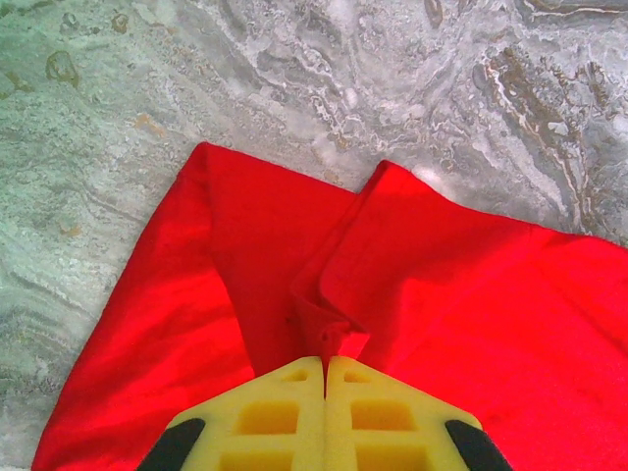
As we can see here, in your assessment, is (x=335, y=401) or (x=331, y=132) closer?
(x=335, y=401)

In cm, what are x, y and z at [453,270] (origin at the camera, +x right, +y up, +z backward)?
(7.5, -1.9, -21.5)

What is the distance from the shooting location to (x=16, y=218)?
0.577ft

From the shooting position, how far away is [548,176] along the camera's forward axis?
0.816 ft

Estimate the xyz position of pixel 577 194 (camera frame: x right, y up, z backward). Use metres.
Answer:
(0.174, 0.028, -0.256)

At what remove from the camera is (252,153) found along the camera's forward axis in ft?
0.658

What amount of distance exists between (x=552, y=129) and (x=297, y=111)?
0.552 feet

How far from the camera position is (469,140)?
0.232 m

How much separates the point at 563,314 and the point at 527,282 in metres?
0.039

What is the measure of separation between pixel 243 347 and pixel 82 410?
0.080m

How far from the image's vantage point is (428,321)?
214 mm

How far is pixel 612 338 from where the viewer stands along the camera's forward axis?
26.0cm

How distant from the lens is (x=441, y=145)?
227mm

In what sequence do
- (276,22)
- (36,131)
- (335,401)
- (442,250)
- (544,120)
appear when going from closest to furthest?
(335,401)
(36,131)
(276,22)
(442,250)
(544,120)

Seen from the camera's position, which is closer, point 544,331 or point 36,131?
point 36,131

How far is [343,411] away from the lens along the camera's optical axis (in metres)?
0.066

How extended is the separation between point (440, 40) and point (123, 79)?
0.568 ft

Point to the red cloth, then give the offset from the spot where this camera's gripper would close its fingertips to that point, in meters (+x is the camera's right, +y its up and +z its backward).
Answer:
[471,294], offset (0.090, 0.000, -0.136)
